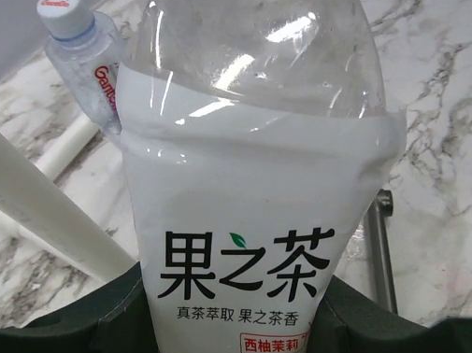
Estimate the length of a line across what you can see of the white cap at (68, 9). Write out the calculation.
True size ≈ 3.0 cm
Opposite edges: (45, 25), (82, 1)
Size in the image = √((82 − 45)² + (25 − 1)²) = 44 px
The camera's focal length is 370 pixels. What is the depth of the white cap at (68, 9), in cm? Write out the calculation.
Distance from the camera = focal length × true size ÷ size in the image = 370 × 3.0 ÷ 44 = 25.2 cm
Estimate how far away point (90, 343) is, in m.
0.066
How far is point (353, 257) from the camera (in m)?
0.318
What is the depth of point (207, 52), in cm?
7.9
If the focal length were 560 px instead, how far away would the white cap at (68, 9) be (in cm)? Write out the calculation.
Distance from the camera = focal length × true size ÷ size in the image = 560 × 3.0 ÷ 44 = 38.2 cm
